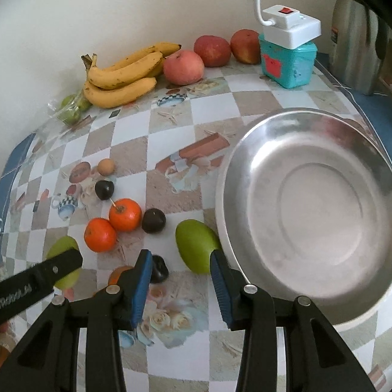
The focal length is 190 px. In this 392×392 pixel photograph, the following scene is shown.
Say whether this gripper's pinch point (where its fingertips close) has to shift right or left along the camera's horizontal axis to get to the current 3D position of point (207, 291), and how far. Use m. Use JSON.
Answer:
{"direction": "right", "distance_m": 0.023}

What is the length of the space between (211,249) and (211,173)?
9.2 centimetres

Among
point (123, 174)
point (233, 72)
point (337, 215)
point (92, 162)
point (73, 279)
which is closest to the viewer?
point (73, 279)

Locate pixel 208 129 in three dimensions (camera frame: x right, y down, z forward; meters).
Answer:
(0.018, -0.090, 0.238)

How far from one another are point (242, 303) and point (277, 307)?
0.060 ft

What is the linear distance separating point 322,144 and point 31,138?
0.78 meters

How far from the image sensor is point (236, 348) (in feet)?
0.42

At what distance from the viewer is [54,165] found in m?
0.30

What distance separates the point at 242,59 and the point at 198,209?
32.0 centimetres

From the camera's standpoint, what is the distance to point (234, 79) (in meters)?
0.28

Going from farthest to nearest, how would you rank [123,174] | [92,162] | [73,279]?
[92,162]
[123,174]
[73,279]

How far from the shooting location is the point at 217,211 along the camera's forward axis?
157 mm

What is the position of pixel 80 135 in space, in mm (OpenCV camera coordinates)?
(-231, -130, 311)

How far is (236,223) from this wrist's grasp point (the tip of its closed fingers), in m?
0.06

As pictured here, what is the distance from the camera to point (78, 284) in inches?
7.30

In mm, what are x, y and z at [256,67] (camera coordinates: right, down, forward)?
(126, -255, 289)

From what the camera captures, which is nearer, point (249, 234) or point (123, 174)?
point (249, 234)

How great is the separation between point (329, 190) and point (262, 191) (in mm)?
84

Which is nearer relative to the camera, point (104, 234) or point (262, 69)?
point (104, 234)

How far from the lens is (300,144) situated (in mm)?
198

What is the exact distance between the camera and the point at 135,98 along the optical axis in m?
0.30

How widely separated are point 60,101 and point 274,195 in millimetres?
578

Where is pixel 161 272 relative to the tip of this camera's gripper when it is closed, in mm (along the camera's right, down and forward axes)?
(-21, 26, 32)

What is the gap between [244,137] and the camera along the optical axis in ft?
0.60

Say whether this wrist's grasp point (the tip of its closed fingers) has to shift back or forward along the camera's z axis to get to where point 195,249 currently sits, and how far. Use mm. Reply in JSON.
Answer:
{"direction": "forward", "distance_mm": 26}

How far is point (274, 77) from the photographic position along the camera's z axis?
0.25 metres

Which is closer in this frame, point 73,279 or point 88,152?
point 73,279
